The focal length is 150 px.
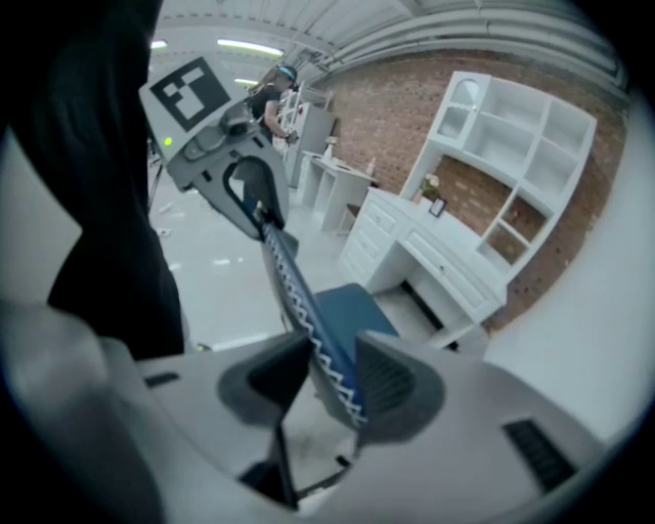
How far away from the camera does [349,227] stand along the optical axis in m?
1.833

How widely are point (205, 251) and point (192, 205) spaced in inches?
37.25

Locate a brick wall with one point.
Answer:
(380, 113)

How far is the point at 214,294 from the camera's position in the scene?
2.781 feet

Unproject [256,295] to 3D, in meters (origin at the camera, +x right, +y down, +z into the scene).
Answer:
(-0.490, 0.246, 0.950)

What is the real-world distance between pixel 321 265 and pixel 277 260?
122.1cm

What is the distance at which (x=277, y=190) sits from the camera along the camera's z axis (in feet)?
0.561

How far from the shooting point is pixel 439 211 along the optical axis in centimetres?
105.4

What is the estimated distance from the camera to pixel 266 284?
3.407ft

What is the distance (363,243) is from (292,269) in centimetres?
100.8

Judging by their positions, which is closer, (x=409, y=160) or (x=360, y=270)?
(x=360, y=270)

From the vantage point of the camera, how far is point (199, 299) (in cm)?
78.1

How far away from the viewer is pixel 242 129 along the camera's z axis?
107 mm

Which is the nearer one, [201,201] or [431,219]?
[431,219]

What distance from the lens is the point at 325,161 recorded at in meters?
1.669

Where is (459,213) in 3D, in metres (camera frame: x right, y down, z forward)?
(1.033, -0.360, 1.000)

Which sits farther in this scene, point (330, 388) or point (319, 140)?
point (319, 140)

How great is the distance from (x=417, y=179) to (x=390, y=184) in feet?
1.577
